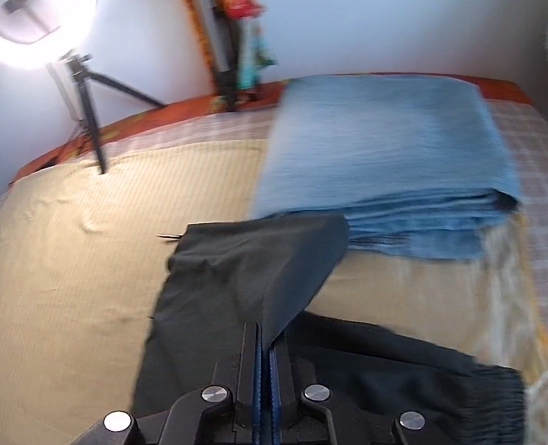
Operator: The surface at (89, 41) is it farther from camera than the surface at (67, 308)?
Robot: yes
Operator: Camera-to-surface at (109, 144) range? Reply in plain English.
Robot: From the viewpoint of this photo, the surface at (109, 144) is 47.9 cm away.
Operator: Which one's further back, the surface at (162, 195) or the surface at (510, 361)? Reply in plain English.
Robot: Of the surface at (162, 195) and the surface at (510, 361), the one sitting further away is the surface at (162, 195).
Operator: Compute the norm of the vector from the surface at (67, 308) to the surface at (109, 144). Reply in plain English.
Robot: The distance of the surface at (67, 308) from the surface at (109, 144) is about 30.2 cm.
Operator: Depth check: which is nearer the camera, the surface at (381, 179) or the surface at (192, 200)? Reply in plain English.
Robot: Comparing the surface at (381, 179) and the surface at (192, 200), the smaller distance from the camera belongs to the surface at (381, 179).
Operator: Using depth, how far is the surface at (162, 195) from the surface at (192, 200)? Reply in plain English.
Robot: The estimated distance from the surface at (192, 200) to the surface at (162, 195) is 4.9 cm.
